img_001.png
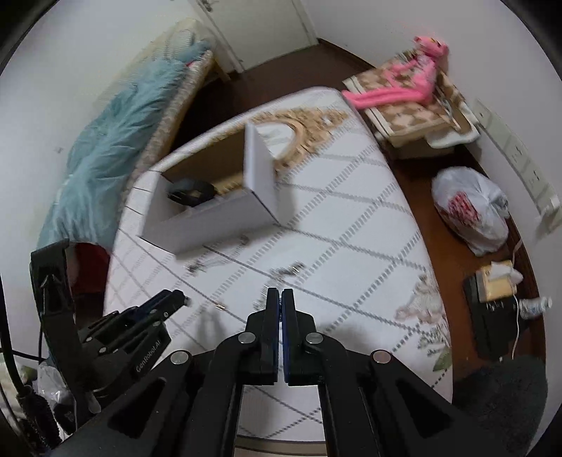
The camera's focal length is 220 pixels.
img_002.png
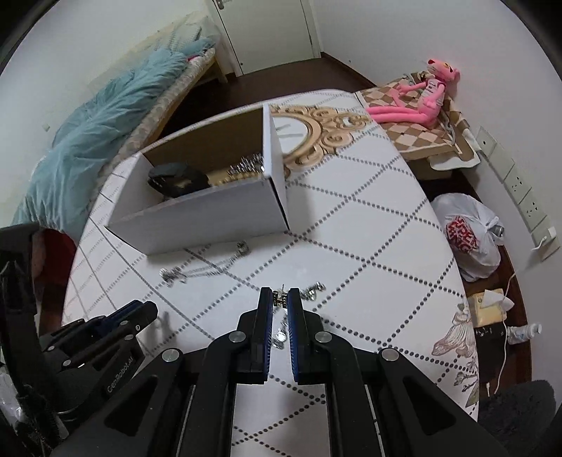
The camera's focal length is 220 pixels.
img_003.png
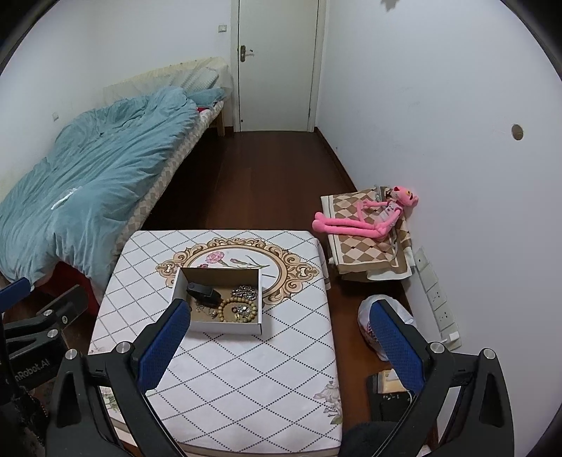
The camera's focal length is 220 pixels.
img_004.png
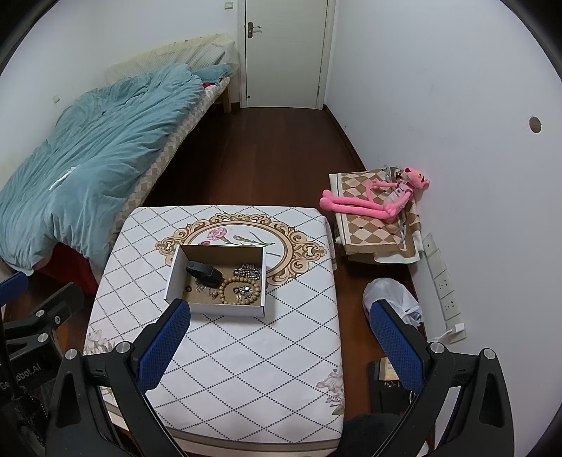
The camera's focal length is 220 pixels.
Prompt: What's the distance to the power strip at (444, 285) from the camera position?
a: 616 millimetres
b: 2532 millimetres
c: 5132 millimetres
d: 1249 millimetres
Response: a

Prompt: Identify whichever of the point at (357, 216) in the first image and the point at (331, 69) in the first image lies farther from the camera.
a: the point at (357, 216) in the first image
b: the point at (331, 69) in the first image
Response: b

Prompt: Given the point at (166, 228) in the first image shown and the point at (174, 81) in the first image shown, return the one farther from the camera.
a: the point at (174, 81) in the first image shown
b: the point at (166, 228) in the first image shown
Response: a

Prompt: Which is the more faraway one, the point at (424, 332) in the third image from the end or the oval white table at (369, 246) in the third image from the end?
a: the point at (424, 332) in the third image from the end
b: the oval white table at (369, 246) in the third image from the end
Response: b

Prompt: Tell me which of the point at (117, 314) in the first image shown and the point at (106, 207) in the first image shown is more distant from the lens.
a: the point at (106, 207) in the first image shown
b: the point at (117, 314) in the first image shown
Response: a

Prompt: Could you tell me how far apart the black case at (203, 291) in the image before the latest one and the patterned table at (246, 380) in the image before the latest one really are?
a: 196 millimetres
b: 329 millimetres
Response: a

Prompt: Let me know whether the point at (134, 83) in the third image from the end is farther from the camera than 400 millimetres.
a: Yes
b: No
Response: a

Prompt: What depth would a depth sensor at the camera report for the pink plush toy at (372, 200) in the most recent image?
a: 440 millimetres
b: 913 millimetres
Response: b

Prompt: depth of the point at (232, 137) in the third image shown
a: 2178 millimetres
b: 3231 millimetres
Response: a

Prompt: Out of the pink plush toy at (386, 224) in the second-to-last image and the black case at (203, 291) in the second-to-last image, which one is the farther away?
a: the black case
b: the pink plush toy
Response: b

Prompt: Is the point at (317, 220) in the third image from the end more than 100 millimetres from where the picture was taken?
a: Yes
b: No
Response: a

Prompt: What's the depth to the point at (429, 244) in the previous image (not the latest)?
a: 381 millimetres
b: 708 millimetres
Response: b

